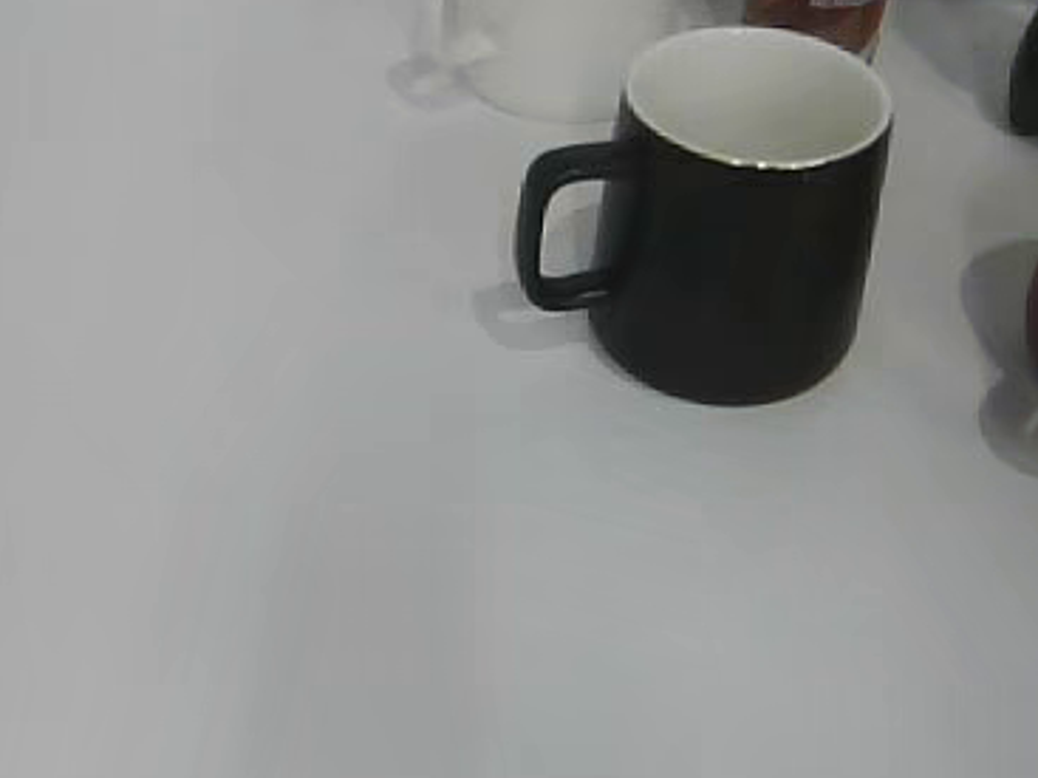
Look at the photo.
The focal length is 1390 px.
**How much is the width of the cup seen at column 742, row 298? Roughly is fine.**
About 0.10 m across.

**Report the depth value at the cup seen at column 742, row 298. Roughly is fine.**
0.41 m.

